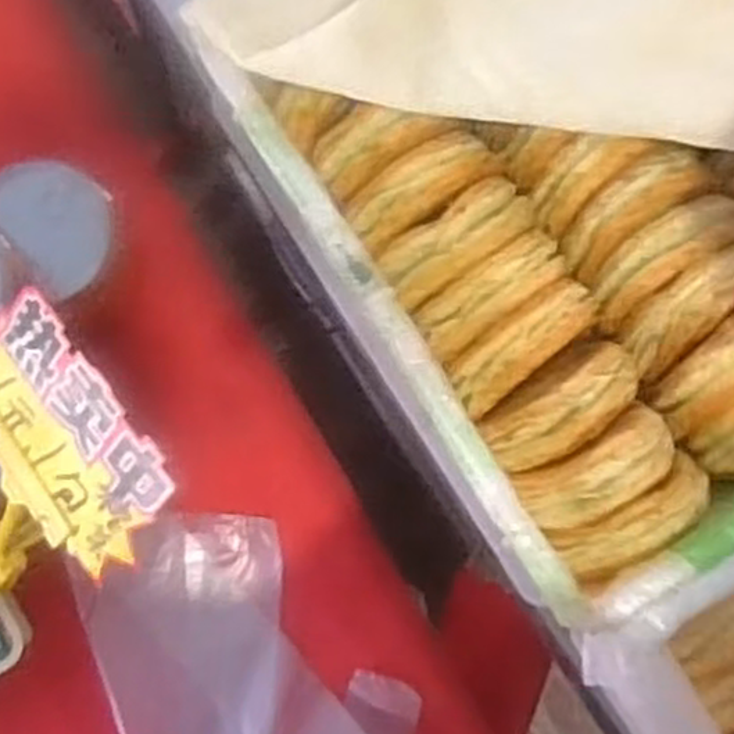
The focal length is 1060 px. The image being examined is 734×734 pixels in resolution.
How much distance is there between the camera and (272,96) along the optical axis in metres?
0.635

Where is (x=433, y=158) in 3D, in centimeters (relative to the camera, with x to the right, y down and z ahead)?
(3.6, -11.6, 60.7)

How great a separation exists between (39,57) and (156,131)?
40.0 centimetres

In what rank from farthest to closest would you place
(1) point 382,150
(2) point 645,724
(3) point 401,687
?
(3) point 401,687
(1) point 382,150
(2) point 645,724

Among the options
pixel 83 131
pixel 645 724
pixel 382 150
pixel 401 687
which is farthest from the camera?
pixel 83 131

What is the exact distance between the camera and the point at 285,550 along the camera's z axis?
0.772 m

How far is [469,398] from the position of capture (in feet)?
2.034

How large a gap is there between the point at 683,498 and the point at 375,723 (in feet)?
0.970

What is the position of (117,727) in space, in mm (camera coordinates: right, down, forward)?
(-182, 263, 750)

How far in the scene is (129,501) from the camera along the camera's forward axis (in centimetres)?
53.0

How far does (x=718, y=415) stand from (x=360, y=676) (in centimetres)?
31.5

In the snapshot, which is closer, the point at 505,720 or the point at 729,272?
the point at 729,272

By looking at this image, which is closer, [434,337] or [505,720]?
[434,337]

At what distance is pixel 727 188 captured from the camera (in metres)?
0.642

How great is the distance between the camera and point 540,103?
0.604 metres

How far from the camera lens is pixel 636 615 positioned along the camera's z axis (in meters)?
0.566

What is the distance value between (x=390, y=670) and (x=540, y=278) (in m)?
0.327

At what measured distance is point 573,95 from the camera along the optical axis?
604 mm

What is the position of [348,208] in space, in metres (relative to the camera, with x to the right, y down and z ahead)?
(-0.011, -0.092, 0.626)

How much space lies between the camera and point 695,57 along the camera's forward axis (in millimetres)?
597

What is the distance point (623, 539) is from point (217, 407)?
0.314m

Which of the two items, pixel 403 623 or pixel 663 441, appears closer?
pixel 663 441

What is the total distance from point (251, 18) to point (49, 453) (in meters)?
0.264
